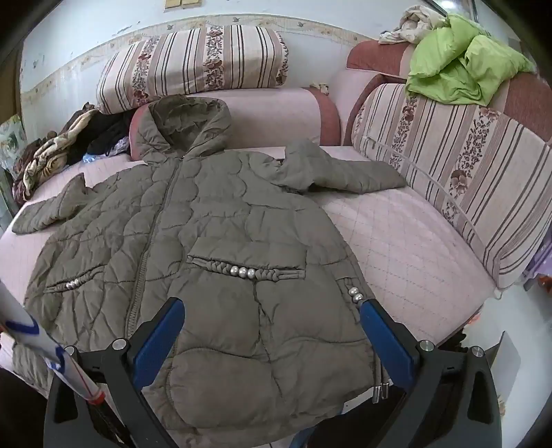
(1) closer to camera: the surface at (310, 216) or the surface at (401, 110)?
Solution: the surface at (310, 216)
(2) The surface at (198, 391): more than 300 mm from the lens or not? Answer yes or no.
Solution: no
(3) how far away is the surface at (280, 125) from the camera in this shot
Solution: 691 mm
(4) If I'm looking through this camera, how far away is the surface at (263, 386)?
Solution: 148 mm
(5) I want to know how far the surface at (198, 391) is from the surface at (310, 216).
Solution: 254 mm
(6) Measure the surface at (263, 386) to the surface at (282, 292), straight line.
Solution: 100 mm
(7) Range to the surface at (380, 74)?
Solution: 582 mm
